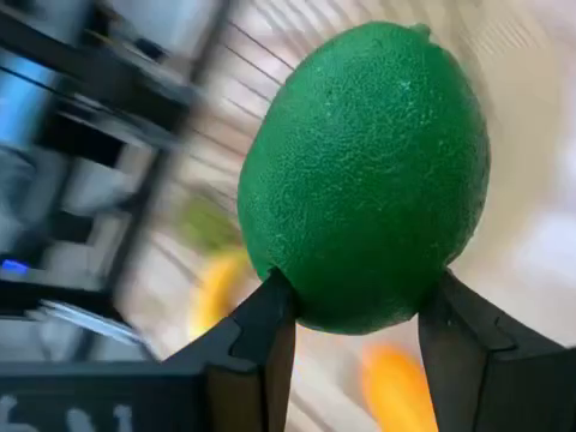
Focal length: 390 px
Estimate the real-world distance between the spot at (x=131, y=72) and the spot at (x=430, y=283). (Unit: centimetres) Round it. roughly 65 cm
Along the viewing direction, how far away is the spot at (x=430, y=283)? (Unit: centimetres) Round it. roughly 9 cm
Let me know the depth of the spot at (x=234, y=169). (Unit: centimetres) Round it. roughly 67 cm
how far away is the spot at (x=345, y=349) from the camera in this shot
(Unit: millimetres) roughly 415 mm
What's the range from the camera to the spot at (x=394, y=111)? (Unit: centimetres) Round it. roughly 8 cm
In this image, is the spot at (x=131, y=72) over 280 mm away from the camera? yes
